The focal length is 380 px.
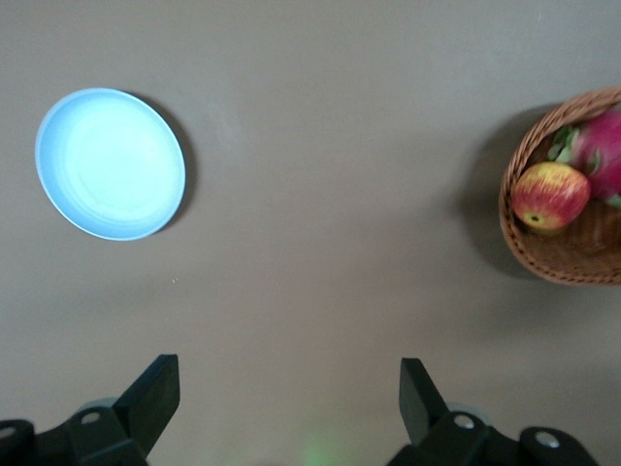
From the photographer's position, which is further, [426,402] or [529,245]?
[529,245]

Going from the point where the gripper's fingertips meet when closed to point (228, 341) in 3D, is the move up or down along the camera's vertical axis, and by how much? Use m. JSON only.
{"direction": "down", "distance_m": 0.101}

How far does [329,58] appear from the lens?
0.478 meters

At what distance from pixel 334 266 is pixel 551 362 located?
1.253ft

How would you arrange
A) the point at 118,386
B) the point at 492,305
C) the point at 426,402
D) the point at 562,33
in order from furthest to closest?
the point at 118,386 → the point at 492,305 → the point at 562,33 → the point at 426,402

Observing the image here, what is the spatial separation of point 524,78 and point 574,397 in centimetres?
50.6

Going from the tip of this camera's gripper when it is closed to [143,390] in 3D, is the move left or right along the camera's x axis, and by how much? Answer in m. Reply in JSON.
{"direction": "left", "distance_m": 0.044}

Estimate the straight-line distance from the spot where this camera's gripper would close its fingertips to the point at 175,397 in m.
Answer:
0.047

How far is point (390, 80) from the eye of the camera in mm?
483

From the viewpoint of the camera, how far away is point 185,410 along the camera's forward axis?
627 mm

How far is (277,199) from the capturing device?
527 millimetres

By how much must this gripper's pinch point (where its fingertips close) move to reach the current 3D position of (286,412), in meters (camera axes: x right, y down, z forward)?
(-0.034, 0.229, 0.460)

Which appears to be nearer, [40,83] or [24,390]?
[40,83]

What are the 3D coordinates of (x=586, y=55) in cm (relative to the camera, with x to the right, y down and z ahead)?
(34.5, -22.9, 47.1)

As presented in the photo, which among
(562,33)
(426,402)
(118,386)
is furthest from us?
(118,386)

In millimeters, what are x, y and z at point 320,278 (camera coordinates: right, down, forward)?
(11, 61, 558)

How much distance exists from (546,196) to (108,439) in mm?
441

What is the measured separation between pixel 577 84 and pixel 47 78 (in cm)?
69.1

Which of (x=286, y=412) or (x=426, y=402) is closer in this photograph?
(x=426, y=402)

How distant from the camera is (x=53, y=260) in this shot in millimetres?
559

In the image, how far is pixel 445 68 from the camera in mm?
478

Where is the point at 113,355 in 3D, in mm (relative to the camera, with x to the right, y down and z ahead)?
(-323, 191, 601)

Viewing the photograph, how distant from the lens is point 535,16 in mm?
461

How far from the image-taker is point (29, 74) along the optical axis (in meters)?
0.489

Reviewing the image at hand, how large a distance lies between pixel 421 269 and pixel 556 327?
9.26 inches

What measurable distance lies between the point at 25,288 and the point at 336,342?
485mm

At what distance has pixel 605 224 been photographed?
512 millimetres
